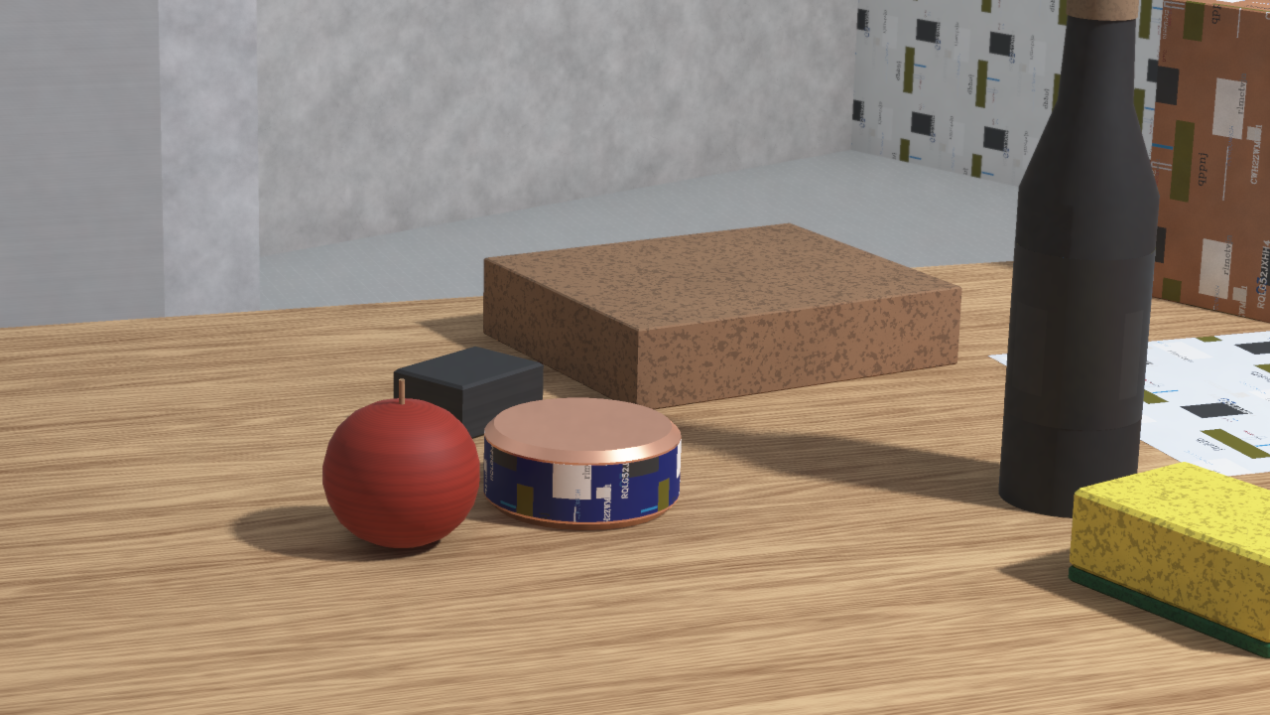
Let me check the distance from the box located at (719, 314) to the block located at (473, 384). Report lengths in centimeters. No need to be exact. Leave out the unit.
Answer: 14
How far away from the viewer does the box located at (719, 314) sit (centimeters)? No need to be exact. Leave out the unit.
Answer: 134
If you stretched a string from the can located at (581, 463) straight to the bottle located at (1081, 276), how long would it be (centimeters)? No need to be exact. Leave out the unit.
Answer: 23
